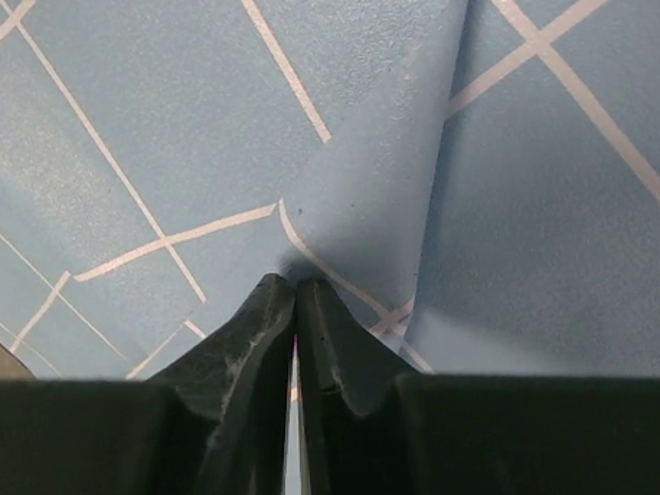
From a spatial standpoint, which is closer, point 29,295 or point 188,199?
point 188,199

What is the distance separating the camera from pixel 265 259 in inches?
6.79

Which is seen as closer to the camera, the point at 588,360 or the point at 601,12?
the point at 601,12

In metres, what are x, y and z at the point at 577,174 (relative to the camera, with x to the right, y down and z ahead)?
(0.050, -0.015, 0.118)

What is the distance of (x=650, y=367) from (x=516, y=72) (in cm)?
8.3

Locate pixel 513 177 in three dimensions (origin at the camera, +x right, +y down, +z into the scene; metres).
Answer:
(0.040, -0.015, 0.125)

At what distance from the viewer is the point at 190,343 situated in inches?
9.18

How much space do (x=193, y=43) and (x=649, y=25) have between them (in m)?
0.097

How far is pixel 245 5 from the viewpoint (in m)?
0.123

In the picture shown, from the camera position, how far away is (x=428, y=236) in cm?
14.7

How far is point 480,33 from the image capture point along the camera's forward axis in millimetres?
107

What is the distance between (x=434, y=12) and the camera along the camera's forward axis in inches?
4.23

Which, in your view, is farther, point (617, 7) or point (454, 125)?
point (454, 125)

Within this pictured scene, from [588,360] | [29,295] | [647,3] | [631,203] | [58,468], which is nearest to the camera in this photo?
[58,468]

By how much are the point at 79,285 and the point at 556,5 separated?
224mm

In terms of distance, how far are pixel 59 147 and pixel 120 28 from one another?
0.212 ft

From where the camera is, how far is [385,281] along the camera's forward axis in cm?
15.4

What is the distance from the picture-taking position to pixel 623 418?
35 millimetres

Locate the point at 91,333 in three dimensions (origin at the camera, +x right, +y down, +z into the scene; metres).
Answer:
(-0.118, 0.043, 0.279)

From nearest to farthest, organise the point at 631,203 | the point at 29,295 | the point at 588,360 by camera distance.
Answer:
the point at 631,203
the point at 588,360
the point at 29,295

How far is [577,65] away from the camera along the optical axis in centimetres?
10.4

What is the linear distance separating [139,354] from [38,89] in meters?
0.135

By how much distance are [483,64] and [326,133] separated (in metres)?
0.042
